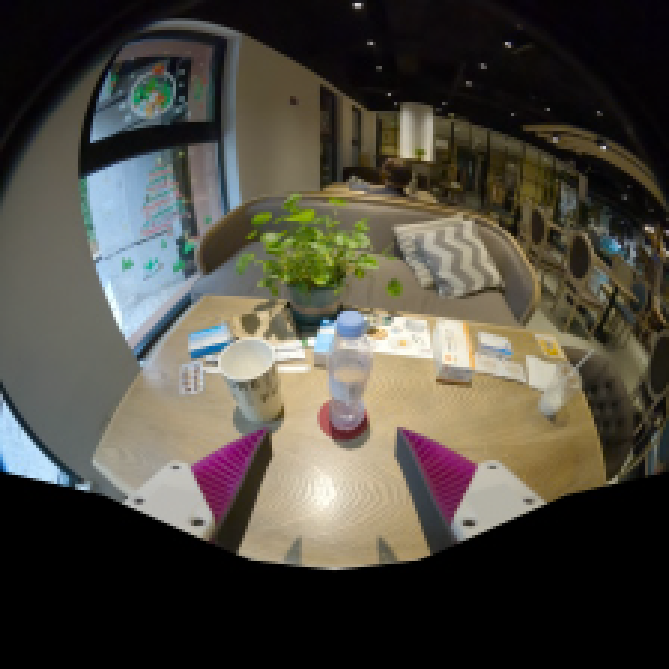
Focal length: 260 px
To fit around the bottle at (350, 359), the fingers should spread 0.050 meters.
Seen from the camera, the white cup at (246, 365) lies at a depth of 0.427 meters.
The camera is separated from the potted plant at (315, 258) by 0.525 meters.
